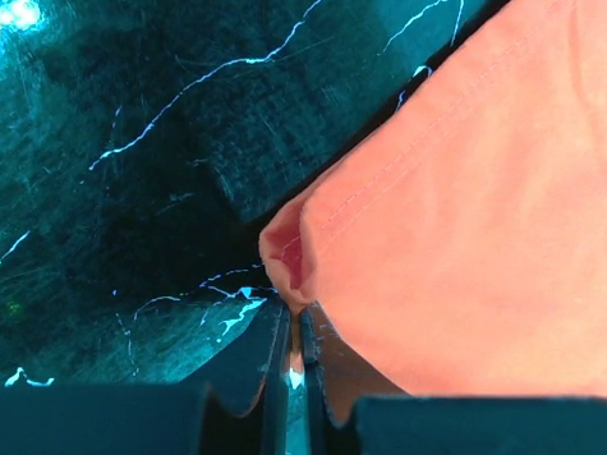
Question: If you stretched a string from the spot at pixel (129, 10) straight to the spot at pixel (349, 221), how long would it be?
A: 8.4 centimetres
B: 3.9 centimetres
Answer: A

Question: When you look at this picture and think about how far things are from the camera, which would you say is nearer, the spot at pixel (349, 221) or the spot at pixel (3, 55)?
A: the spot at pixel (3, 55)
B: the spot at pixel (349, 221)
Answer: A

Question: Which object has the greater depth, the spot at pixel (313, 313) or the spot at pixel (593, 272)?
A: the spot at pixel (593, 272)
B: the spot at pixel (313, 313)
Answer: A

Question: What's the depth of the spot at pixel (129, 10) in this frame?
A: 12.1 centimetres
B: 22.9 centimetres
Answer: A

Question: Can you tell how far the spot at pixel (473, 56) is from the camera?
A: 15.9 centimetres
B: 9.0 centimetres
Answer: A

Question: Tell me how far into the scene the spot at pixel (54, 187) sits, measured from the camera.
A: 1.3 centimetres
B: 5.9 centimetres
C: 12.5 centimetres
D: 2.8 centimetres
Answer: C

